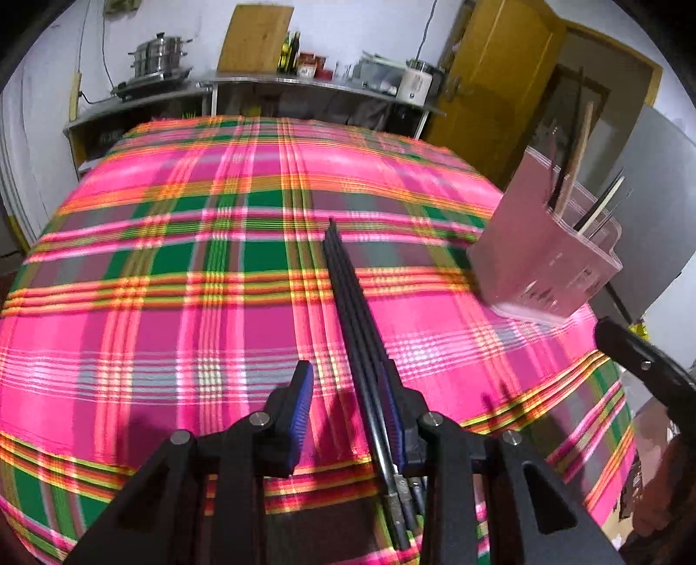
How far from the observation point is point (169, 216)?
0.669 ft

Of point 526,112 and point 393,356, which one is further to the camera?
point 526,112

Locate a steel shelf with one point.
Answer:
(305,87)

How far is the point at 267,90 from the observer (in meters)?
1.033

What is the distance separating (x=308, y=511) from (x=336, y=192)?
0.282 meters

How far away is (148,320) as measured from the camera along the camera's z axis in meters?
0.144

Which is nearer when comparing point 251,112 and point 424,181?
point 424,181

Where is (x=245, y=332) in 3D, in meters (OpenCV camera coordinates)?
(-0.062, 0.021, 0.160)

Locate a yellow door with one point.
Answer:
(492, 78)

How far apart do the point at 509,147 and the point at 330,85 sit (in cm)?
139.9

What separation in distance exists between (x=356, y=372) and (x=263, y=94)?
147.3 centimetres

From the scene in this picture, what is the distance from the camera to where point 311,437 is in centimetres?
13.1

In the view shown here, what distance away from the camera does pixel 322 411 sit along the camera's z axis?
141 millimetres

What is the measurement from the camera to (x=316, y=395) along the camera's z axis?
147 millimetres

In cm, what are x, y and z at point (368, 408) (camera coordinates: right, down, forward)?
(1.4, 6.4, 14.6)

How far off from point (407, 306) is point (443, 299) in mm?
38

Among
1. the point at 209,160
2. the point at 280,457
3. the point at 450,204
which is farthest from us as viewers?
the point at 450,204

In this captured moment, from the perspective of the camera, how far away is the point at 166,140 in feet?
1.017

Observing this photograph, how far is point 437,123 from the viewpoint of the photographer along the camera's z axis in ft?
3.929

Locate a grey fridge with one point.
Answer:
[653,183]
